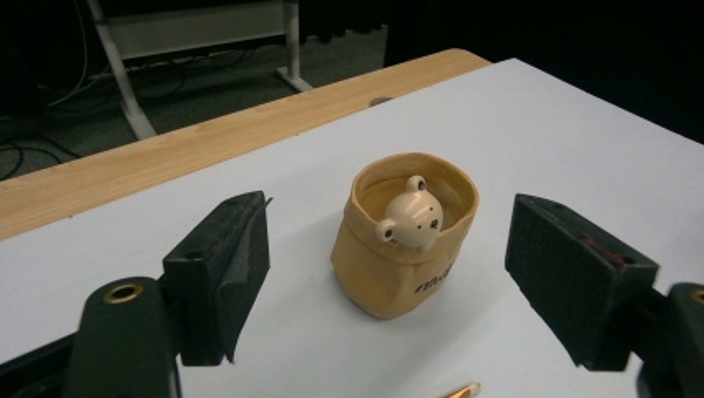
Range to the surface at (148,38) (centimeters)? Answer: about 138.7cm
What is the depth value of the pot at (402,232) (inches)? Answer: about 6.6in
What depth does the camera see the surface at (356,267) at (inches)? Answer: about 8.5in
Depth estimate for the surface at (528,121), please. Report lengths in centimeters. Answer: about 42.6cm
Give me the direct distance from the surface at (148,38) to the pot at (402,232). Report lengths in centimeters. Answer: about 159.9cm
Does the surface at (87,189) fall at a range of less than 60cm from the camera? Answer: yes
